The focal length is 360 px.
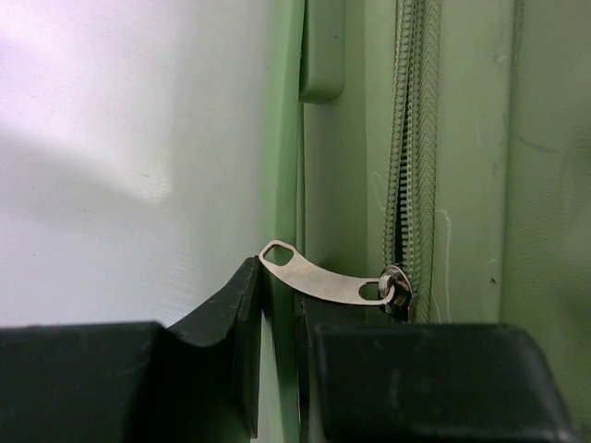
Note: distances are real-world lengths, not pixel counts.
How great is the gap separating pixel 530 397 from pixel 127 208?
0.181m

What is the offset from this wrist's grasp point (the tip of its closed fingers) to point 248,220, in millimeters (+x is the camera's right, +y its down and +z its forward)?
(-22, -20, 57)

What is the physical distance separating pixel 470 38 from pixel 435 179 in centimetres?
4.0

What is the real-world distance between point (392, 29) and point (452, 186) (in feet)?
0.173

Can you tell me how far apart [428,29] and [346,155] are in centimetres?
4.5

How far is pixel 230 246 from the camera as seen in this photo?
0.203 m

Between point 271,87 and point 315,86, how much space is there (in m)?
0.014

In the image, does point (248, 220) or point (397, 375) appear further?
point (248, 220)

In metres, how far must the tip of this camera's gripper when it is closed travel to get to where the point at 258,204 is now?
0.067

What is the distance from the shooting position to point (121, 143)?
172mm

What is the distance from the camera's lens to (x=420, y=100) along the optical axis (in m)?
0.106

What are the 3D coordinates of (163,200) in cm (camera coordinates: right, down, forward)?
(-6.9, -1.1, 18.4)

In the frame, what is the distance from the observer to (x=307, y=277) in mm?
114

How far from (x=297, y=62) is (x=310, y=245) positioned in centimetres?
6.4

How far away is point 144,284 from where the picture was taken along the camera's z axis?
185mm

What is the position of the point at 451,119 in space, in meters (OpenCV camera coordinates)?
(0.043, -0.029, 0.102)

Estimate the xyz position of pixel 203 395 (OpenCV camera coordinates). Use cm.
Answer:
(-1.3, 2.3, 4.7)

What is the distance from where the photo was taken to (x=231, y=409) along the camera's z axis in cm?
6.2

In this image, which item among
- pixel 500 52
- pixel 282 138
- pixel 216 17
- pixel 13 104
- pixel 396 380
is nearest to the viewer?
pixel 396 380

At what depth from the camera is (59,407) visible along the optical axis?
2.9 cm

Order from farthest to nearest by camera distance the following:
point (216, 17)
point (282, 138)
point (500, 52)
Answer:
point (216, 17) > point (282, 138) > point (500, 52)

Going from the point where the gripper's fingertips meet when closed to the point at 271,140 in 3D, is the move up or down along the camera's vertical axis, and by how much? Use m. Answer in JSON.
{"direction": "up", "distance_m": 0.046}

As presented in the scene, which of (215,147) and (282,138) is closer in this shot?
(282,138)

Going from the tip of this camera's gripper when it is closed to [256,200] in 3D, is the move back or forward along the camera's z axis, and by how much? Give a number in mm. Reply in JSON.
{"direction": "forward", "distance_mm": 58}

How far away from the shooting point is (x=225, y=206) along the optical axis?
0.654 ft

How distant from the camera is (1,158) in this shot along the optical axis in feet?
0.500

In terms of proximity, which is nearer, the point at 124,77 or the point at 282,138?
the point at 282,138
